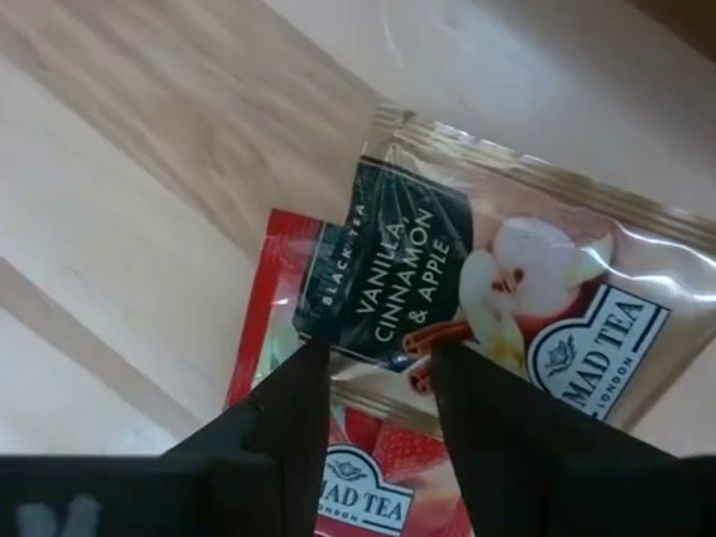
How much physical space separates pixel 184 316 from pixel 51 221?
0.126ft

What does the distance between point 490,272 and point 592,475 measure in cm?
5.1

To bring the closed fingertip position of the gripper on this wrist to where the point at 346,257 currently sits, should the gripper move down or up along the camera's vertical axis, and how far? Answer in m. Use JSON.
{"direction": "up", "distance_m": 0.021}

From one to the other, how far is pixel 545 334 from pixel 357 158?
0.05 m

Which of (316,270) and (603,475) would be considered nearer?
(603,475)

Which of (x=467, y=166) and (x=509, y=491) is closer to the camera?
(x=509, y=491)

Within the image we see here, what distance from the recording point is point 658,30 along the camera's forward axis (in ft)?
0.29

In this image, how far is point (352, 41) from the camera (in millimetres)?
94

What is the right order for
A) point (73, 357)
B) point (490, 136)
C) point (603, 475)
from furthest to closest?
point (73, 357)
point (490, 136)
point (603, 475)

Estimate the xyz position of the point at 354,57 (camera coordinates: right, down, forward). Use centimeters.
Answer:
(-0.1, -4.1, 9.4)

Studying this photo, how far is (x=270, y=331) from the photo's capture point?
0.11 meters

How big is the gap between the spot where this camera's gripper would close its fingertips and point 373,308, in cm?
1.3

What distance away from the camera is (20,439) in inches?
4.82

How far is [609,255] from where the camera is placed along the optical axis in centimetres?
9.5

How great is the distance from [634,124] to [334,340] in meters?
0.07

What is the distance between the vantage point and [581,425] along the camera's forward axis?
6.7cm

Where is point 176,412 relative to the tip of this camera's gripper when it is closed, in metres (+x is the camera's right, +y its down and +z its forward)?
(-0.050, 0.016, 0.005)

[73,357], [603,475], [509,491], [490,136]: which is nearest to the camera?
[603,475]

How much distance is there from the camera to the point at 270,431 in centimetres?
6.4

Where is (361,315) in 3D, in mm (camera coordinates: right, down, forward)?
(1, 10, 103)

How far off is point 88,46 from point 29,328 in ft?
0.23

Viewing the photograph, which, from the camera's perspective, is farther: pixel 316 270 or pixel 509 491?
pixel 316 270

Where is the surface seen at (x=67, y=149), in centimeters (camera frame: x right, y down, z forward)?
(-6.5, -2.7, 10.5)

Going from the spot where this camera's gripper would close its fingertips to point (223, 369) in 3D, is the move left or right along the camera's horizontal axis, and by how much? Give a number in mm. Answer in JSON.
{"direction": "left", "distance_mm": 37}

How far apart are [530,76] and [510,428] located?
0.06 meters

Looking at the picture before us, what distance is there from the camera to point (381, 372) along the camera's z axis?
10.5cm

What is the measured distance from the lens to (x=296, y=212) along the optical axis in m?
0.10
